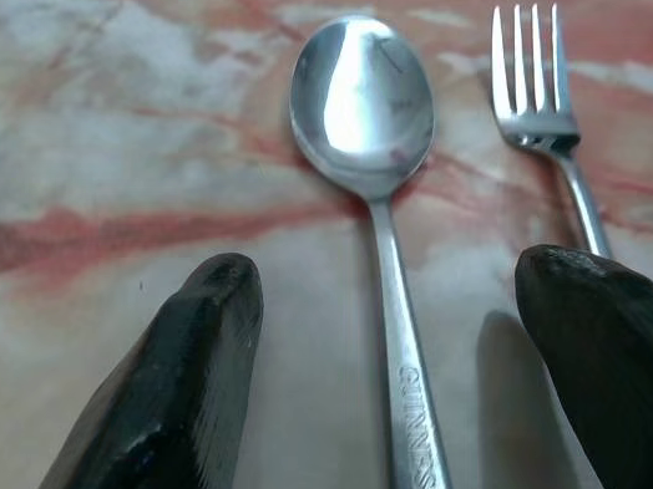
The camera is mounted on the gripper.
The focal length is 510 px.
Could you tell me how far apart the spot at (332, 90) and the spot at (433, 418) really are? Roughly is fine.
9 centimeters
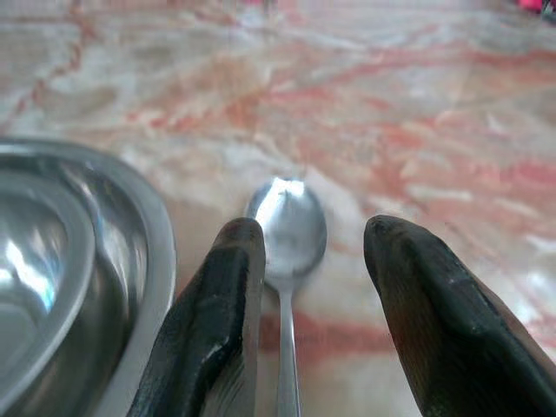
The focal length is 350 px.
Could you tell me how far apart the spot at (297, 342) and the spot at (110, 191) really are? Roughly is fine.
9 centimeters
